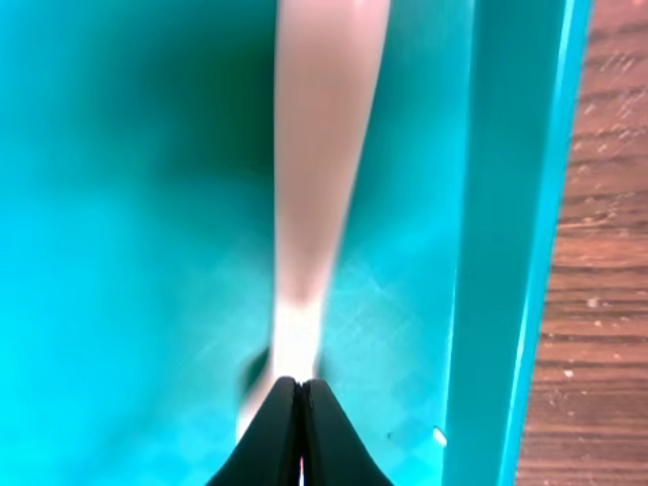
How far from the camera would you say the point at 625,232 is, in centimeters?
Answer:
The point at 625,232 sits about 11.9 centimeters away.
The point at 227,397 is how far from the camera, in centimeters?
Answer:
I'd say 13.4 centimeters.
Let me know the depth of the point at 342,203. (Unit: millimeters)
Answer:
111 millimeters or so.
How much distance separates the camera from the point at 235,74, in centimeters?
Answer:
Close to 9.9 centimeters.
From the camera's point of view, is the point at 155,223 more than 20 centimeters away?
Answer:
nope
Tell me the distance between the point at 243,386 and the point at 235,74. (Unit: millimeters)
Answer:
It's about 89 millimeters.
